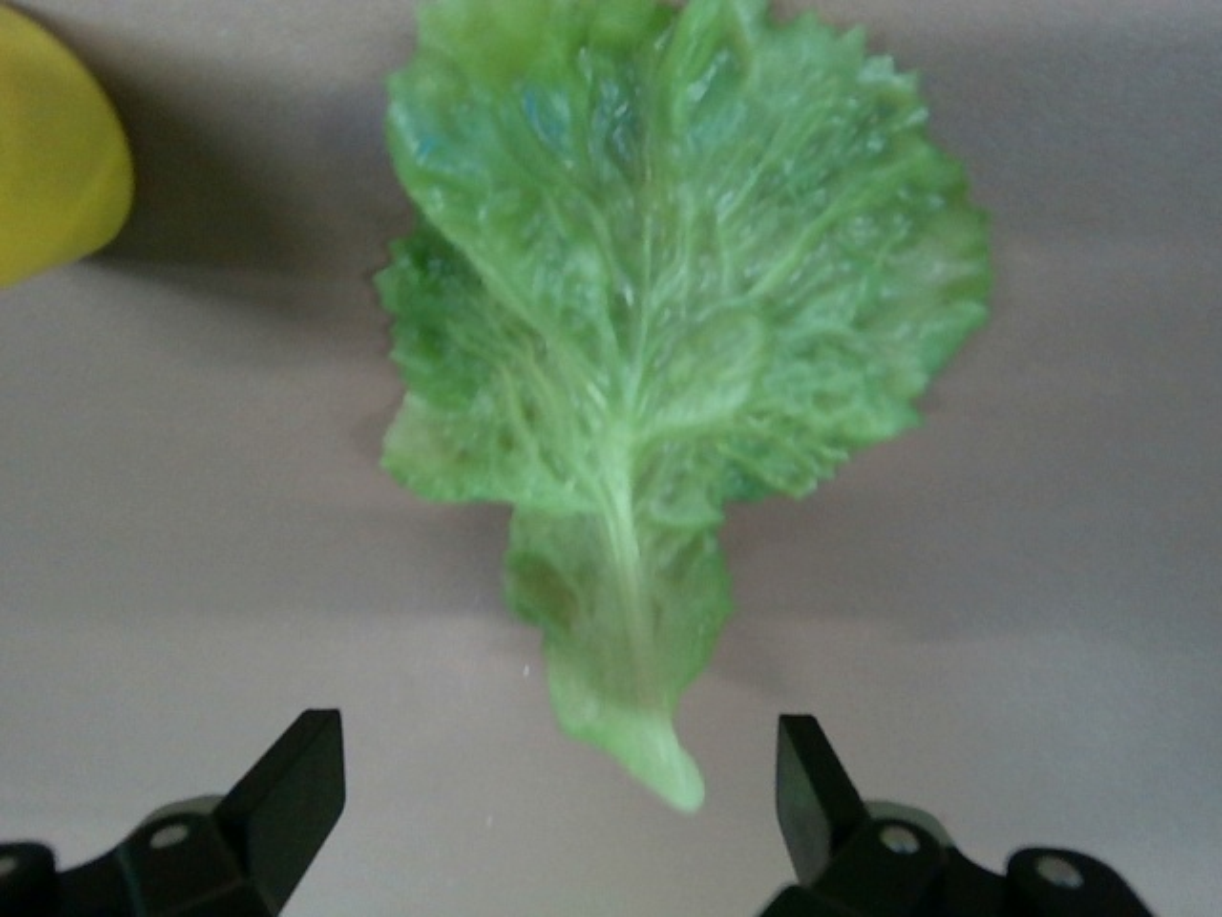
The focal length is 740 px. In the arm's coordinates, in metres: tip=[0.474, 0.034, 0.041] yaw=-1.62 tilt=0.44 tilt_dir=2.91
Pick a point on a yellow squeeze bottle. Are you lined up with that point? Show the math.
Yellow squeeze bottle: pixel (65, 157)
Spot straight below the gripper: (574, 683)
Error right in the picture ≈ -0.087 m
Error up in the picture ≈ 0.115 m
Picture right, in the arm's axes = (cos(yaw), sin(yaw)) = (cos(-1.62), sin(-1.62)) = (-0.049, -0.999)
Picture up, in the arm's axes = (-sin(yaw), cos(yaw)) = (0.999, -0.049)
Move = error right * picture right + error up * picture up = -0.087 * (-0.049, -0.999) + 0.115 * (0.999, -0.049) = (0.119, 0.081) m
Target = tip + move = (0.474, 0.034) + (0.119, 0.081) = (0.593, 0.115) m
Distance to move = sqrt(0.119^2 + 0.081^2) = 0.144 m
Lined up (within 0.02 m)? 0.144 >= 0.02, so no
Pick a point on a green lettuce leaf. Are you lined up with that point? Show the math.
Green lettuce leaf: pixel (684, 277)
Spot straight below the gripper: (574, 683)
Error right in the picture ≈ 0.022 m
Error up in the picture ≈ 0.094 m
Picture right, in the arm's axes = (cos(yaw), sin(yaw)) = (cos(-1.62), sin(-1.62)) = (-0.049, -0.999)
Picture up, in the arm's axes = (-sin(yaw), cos(yaw)) = (0.999, -0.049)
Move = error right * picture right + error up * picture up = 0.022 * (-0.049, -0.999) + 0.094 * (0.999, -0.049) = (0.093, -0.027) m
Target = tip + move = (0.474, 0.034) + (0.093, -0.027) = (0.567, 0.007) m
Distance to move = sqrt(0.093^2 + (-0.027)^2) = 0.097 m
Lined up (within 0.02 m)? 0.097 >= 0.02, so no
